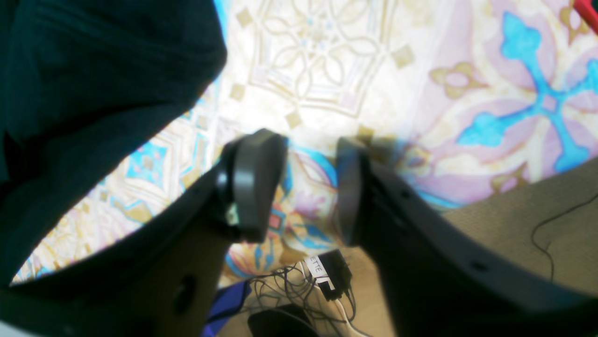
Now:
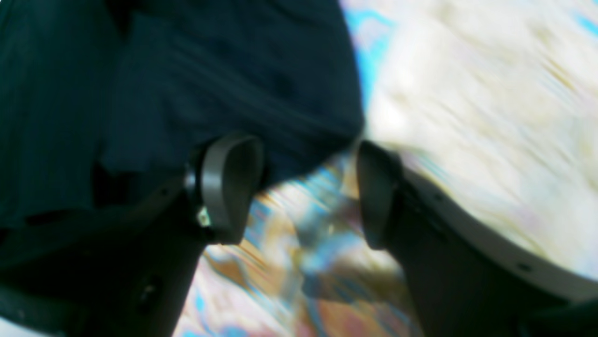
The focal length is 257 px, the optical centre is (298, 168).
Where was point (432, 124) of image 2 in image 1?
[250, 47]
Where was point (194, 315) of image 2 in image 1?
hidden
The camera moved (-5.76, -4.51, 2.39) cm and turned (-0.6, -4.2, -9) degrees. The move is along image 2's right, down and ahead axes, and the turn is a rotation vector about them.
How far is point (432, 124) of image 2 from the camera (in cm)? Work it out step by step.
In image 1: (250, 47)
Lens distortion: small
Corrected for the turn = (250, 47) rotated by (0.6, 4.2, 9) degrees = (289, 40)
Disparity in x = 289 − 432 = -143 px
Pixels from centre = 289 − 298 = -9 px
Depth = (focal length × move right − pixels from centre × move ahead) / disparity = (257 × (-5.76) − (-9) × 2.39) / (-143) = (-1480.32 − (-21.51)) / (-143) = -1458.81 / (-143) = 10.2 cm
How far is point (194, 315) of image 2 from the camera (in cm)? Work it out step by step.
In image 1: hidden, so can't triangulate
Depth by eye ≈ 17.0 cm
